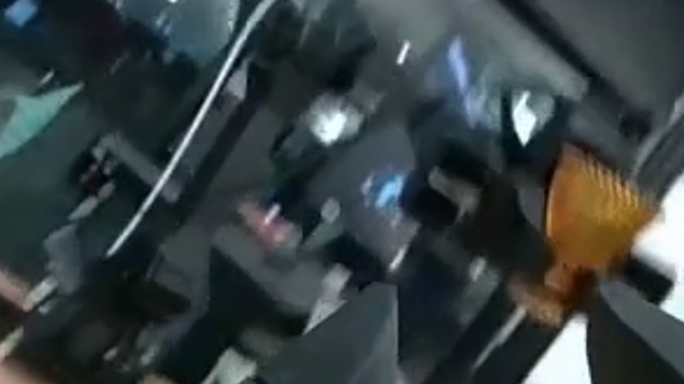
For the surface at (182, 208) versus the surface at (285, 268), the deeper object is the surface at (285, 268).
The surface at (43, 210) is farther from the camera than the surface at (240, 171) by 2.60 m.
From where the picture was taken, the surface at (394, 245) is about 1.58 m away.
